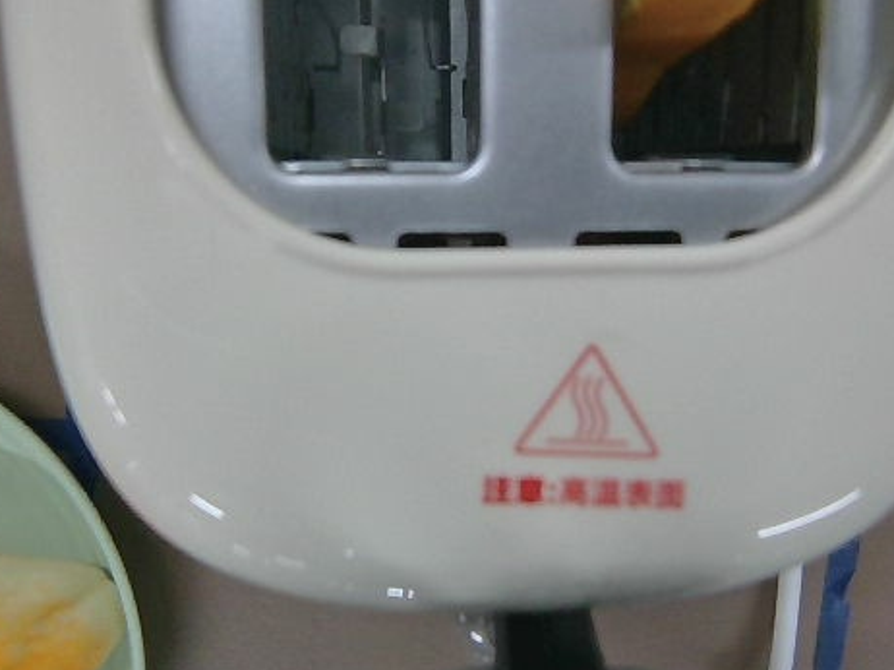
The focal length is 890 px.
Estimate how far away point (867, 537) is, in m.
0.284
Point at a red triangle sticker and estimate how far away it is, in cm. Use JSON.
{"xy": [589, 417], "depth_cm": 11.1}
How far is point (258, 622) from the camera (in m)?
0.272
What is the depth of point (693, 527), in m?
0.114
